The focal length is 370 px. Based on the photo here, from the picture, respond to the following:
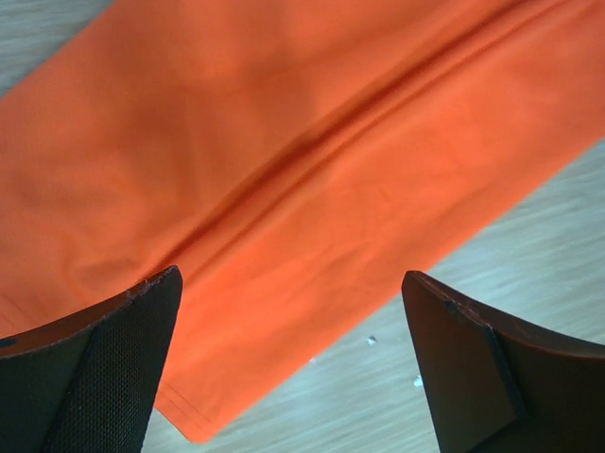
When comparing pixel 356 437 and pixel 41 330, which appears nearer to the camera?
pixel 41 330

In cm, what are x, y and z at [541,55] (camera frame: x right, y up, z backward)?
(14.5, 10.6, -22.4)

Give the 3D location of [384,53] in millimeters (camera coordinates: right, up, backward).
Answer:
(43, 93, -195)

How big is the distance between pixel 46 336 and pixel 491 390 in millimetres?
100

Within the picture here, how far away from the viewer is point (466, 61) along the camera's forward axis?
21.1cm

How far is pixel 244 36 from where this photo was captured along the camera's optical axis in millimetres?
173

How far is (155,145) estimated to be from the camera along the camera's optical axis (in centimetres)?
18.0

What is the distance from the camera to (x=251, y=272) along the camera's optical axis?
8.88 inches

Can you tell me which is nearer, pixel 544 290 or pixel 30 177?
pixel 30 177

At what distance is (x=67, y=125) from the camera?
6.54 inches

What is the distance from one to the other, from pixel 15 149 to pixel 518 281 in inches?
13.65

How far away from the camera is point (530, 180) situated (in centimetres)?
26.3

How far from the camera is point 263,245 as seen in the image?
220mm

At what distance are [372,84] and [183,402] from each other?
0.236 meters

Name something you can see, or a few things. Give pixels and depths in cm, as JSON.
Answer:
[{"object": "orange t-shirt", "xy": [284, 142], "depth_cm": 19.9}]

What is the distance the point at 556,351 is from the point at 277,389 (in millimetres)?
240

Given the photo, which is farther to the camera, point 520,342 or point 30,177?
point 30,177

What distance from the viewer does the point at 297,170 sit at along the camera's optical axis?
0.678 feet
